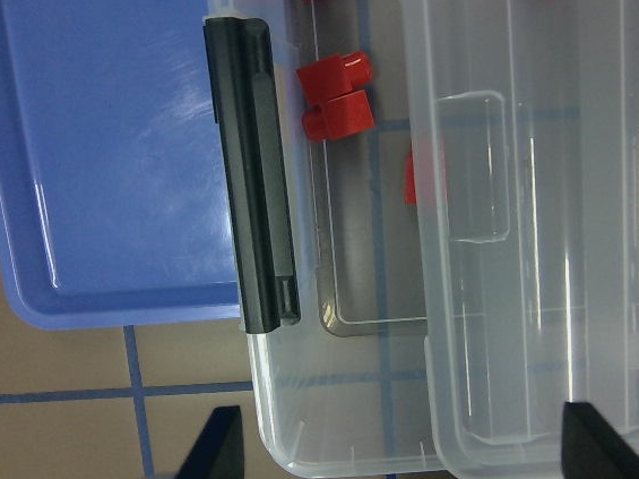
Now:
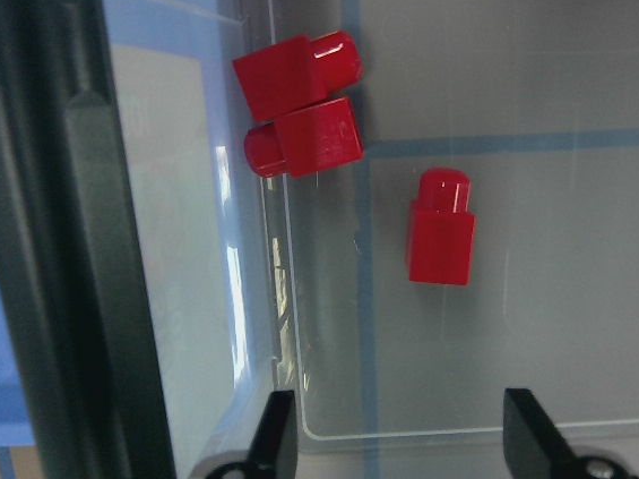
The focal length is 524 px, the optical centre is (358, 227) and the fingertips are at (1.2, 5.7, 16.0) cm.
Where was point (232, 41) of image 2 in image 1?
[293, 59]
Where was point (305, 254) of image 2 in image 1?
[337, 195]
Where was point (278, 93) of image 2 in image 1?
[323, 88]
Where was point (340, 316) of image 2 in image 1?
[361, 235]
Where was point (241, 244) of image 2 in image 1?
[299, 182]
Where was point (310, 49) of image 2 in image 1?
[342, 62]
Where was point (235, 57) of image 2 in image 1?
[297, 67]
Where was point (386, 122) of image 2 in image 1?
[388, 108]
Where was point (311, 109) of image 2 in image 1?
[343, 97]
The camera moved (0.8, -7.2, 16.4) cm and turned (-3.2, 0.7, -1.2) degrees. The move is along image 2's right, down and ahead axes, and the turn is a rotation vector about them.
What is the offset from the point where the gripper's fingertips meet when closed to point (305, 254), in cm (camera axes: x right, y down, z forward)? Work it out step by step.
Same point in image 1: (337, 195)
Lens distortion: small
Corrected for the turn = (337, 195) rotated by (3.2, -0.7, 1.2) degrees = (331, 165)
Parallax in y = 165 - 254 = -89 px
Pixels from centre = 165 - 227 = -62 px
Depth = (focal length * move down - pixels from centre * move ahead) / parallax = (524 * (-7.2) - (-62) * 16.4) / (-89) = (-3772.8 - (-1016.8)) / (-89) = -2756 / (-89) = 31.0 cm
Right of the camera = (x - centre x) * depth / focal length = (305 - 358) * 31.0 / 524 = -3.1 cm
Down from the camera = (y - centre y) * depth / focal length = (254 - 227) * 31.0 / 524 = 1.6 cm
Offset = (right, down, depth) - fingertips = (-3.1, 1.6, 31.0) - (1.2, 5.7, 16.0) = (-4.3, -4.1, 15.0) cm
If I closed now, would that point be between the fingertips? no
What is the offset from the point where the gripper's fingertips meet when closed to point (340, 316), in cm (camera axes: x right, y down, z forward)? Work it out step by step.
Same point in image 1: (361, 235)
Lens distortion: small
Corrected for the turn = (361, 235) rotated by (3.2, -0.7, 1.2) degrees = (355, 206)
Parallax in y = 206 - 316 = -110 px
Pixels from centre = 206 - 227 = -21 px
Depth = (focal length * move down - pixels from centre * move ahead) / parallax = (524 * (-7.2) - (-21) * 16.4) / (-110) = (-3772.8 - (-344.4)) / (-110) = -3428.4 / (-110) = 31.2 cm
Right of the camera = (x - centre x) * depth / focal length = (340 - 358) * 31.2 / 524 = -1.1 cm
Down from the camera = (y - centre y) * depth / focal length = (316 - 227) * 31.2 / 524 = 5.3 cm
Offset = (right, down, depth) - fingertips = (-1.1, 5.3, 31.2) - (1.2, 5.7, 16.0) = (-2.3, -0.4, 15.2) cm
If I closed now, would that point be between the fingertips? no
